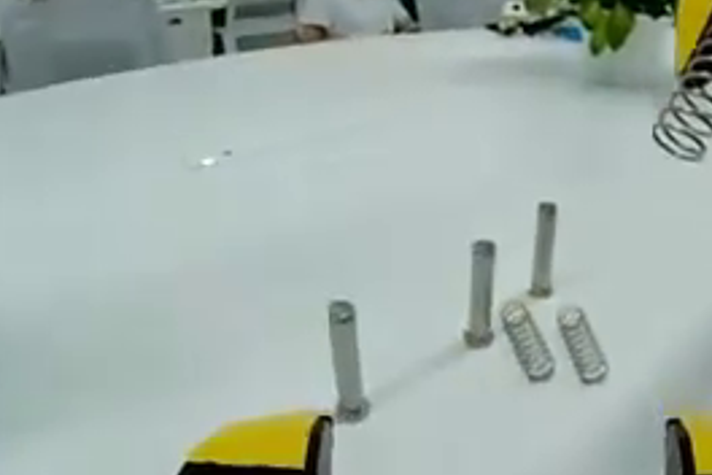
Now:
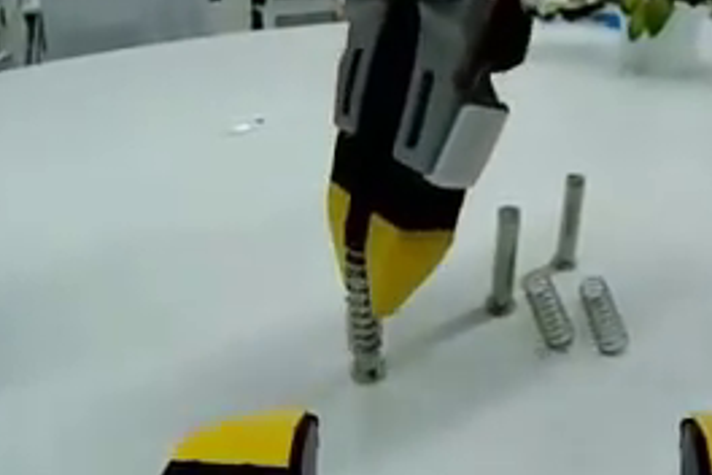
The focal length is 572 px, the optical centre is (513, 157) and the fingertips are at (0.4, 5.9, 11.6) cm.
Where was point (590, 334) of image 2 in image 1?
[570, 363]
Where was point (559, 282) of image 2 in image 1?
[536, 311]
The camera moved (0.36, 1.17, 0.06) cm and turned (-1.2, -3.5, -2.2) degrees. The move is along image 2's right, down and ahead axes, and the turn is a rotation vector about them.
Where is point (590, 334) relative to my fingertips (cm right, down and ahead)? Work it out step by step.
In image 1: (570, 363)
Lens distortion: too large to triangulate
Estimated depth ≈ 28.6 cm
Right of the camera ≈ 4.0 cm
Down from the camera ≈ 9.2 cm
From the fingertips = (right, down, depth) - fingertips = (4.0, 9.2, 28.6) - (0.4, 5.9, 11.6) = (3.6, 3.3, 17.0) cm
Is that point where the fingertips would close? no
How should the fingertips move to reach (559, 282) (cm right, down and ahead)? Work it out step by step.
In image 1: (536, 311)
Lens distortion: too large to triangulate
Estimated depth ≈ 33.1 cm
Right of the camera ≈ 2.7 cm
Down from the camera ≈ 7.4 cm
From the fingertips = (right, down, depth) - fingertips = (2.7, 7.4, 33.1) - (0.4, 5.9, 11.6) = (2.3, 1.5, 21.5) cm
Is that point where the fingertips would close? no
